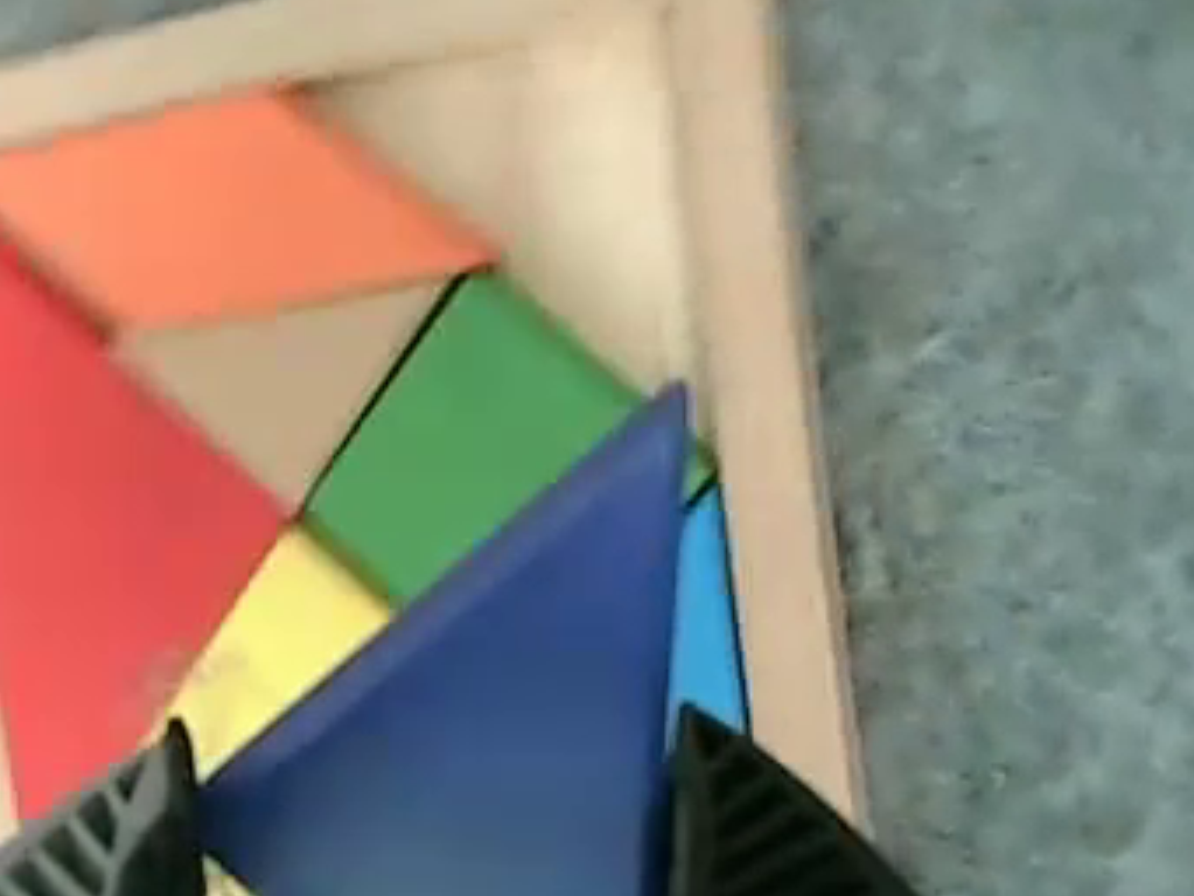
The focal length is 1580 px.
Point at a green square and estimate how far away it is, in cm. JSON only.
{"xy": [477, 432], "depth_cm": 18.2}
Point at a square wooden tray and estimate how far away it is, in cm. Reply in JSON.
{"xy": [800, 369], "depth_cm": 16.8}
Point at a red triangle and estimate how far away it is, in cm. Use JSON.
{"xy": [78, 579], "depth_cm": 20.7}
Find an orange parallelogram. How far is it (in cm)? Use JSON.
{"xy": [218, 208], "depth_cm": 18.9}
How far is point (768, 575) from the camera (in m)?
0.172
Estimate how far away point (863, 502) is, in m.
0.174
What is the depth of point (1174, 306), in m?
0.160
